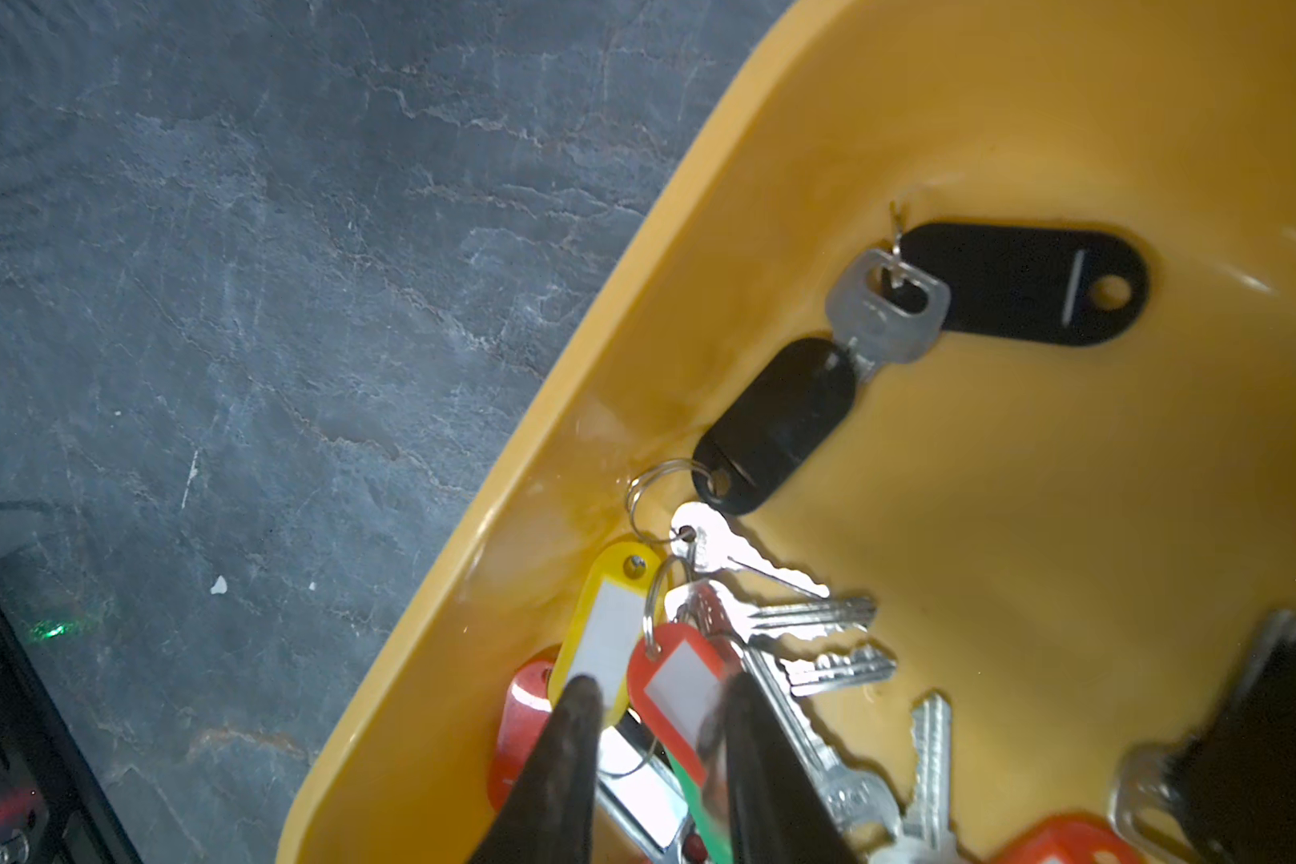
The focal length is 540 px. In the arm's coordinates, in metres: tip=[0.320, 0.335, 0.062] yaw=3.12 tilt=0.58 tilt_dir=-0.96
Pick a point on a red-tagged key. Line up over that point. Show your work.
Red-tagged key: pixel (679, 678)
Spot straight below the gripper: (730, 593)
Gap right in the picture ≈ -0.009 m
Gap up in the picture ≈ -0.015 m
Picture right, in the arm's axes = (cos(yaw), sin(yaw)) = (cos(3.12), sin(3.12)) = (-1.000, 0.022)
Picture up, in the arm's axes = (-sin(yaw), cos(yaw)) = (-0.022, -1.000)
Move = gap right × picture right + gap up × picture up = -0.009 × (-1.000, 0.022) + (-0.015) × (-0.022, -1.000) = (0.009, 0.015) m
New position = tip + move = (0.320, 0.335) + (0.009, 0.015) = (0.329, 0.350) m
Length of the move = √(0.009² + 0.015²) = 0.017 m
Already lined up (within 0.02 m)? 0.017 < 0.02, so yes
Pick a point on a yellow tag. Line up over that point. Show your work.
Yellow tag: pixel (609, 608)
Spot straight below the gripper: (730, 593)
Gap right in the picture ≈ -0.032 m
Gap up in the picture ≈ -0.007 m
Picture right, in the arm's axes = (cos(yaw), sin(yaw)) = (cos(3.12), sin(3.12)) = (-1.000, 0.022)
Picture up, in the arm's axes = (-sin(yaw), cos(yaw)) = (-0.022, -1.000)
Move = gap right × picture right + gap up × picture up = -0.032 × (-1.000, 0.022) + (-0.007) × (-0.022, -1.000) = (0.032, 0.006) m
New position = tip + move = (0.320, 0.335) + (0.032, 0.006) = (0.352, 0.341) m
Length of the move = √(0.032² + 0.006²) = 0.033 m
Already lined up (within 0.02 m)? 0.033 ≥ 0.02, so no
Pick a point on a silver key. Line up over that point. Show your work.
Silver key: pixel (887, 335)
Spot straight below the gripper: (730, 593)
Gap right in the picture ≈ 0.037 m
Gap up in the picture ≈ 0.061 m
Picture right, in the arm's axes = (cos(yaw), sin(yaw)) = (cos(3.12), sin(3.12)) = (-1.000, 0.022)
Picture up, in the arm's axes = (-sin(yaw), cos(yaw)) = (-0.022, -1.000)
Move = gap right × picture right + gap up × picture up = 0.037 × (-1.000, 0.022) + 0.061 × (-0.022, -1.000) = (-0.038, -0.060) m
New position = tip + move = (0.320, 0.335) + (-0.038, -0.060) = (0.282, 0.275) m
Length of the move = √((-0.038)² + (-0.060)²) = 0.071 m
Already lined up (within 0.02 m)? 0.071 ≥ 0.02, so no
